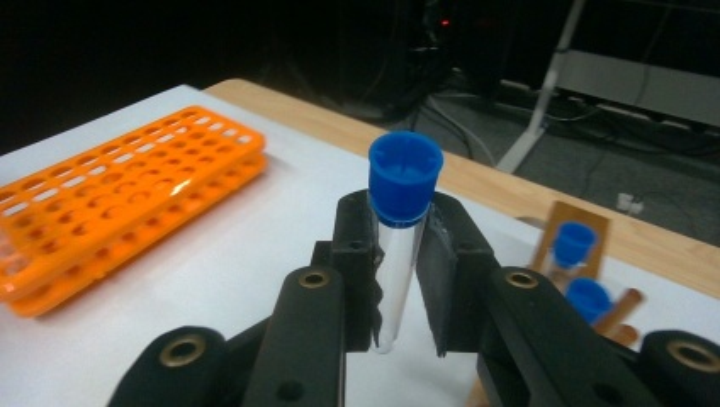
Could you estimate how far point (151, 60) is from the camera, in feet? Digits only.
3.8

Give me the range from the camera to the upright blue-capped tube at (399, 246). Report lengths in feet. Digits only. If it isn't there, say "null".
0.3

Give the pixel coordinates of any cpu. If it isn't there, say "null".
null

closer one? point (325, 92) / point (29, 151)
point (29, 151)

